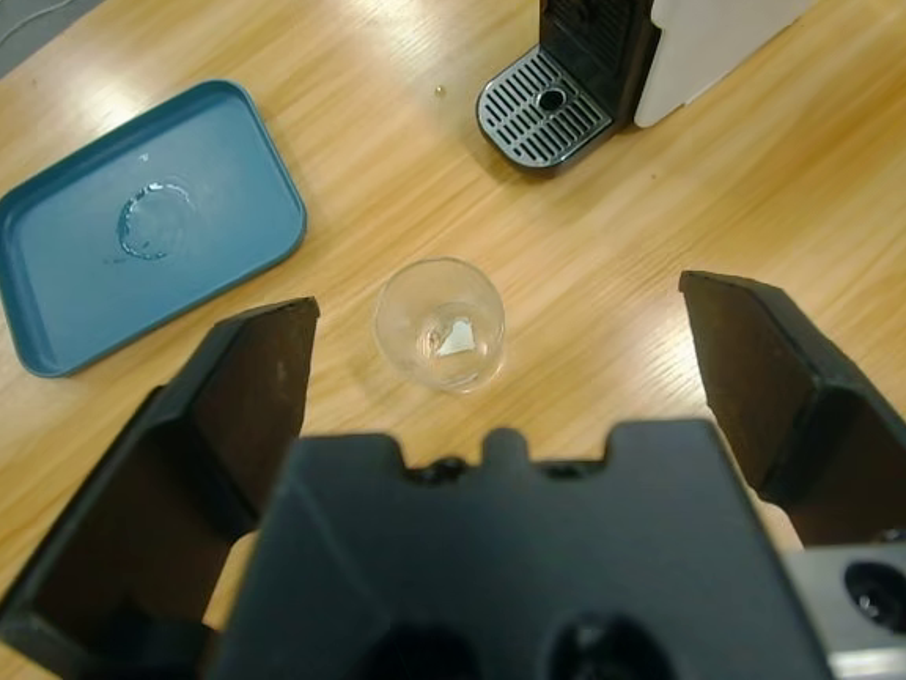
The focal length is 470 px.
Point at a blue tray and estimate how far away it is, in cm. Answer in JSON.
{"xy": [178, 206], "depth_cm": 36.4}
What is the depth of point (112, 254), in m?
0.360
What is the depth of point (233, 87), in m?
0.372
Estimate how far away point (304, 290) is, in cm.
34.7
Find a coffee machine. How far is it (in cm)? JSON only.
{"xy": [653, 10], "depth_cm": 23.9}
